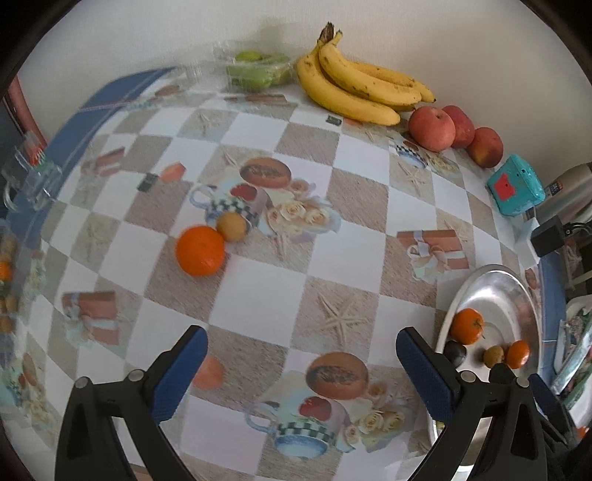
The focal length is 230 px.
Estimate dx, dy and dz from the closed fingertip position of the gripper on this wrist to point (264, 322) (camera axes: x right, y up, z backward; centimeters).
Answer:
(-2.7, -1.3, -4.1)

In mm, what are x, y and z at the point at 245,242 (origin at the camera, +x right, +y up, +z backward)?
(-47, 16, -192)

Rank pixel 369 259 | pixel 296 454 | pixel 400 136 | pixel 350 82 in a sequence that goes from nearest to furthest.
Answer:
pixel 296 454
pixel 369 259
pixel 350 82
pixel 400 136

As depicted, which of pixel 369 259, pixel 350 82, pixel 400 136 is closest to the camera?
pixel 369 259

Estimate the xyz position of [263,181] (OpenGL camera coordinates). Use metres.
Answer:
(-0.036, 0.078, -0.215)

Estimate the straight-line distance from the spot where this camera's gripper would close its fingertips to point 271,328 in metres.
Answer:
0.05

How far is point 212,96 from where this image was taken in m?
0.26

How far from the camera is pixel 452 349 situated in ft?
0.53

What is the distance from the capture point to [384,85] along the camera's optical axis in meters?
0.22

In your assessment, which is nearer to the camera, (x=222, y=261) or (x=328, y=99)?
(x=222, y=261)

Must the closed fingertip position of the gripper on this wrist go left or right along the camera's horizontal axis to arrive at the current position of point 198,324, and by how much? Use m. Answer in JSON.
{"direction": "left", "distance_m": 0.080}

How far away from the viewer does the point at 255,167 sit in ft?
0.72

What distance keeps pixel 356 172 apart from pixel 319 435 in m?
0.26

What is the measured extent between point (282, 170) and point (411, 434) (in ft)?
0.96

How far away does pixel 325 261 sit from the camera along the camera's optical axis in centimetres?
19.5

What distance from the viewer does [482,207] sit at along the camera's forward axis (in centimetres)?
25.4

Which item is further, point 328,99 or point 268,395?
point 328,99

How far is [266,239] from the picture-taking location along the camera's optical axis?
0.20 m

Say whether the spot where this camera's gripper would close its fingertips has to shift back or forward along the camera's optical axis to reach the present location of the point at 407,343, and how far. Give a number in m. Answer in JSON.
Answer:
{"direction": "back", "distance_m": 0.037}

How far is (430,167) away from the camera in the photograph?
257 mm

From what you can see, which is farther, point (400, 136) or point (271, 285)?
point (400, 136)

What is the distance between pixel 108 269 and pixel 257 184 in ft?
0.57

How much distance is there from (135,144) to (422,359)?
0.36 meters

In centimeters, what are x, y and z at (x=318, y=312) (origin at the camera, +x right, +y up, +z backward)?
(1.5, -4.1, -17.9)

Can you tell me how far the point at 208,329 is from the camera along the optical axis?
16.3cm

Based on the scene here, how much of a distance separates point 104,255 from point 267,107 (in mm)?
270

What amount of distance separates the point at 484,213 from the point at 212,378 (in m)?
0.39
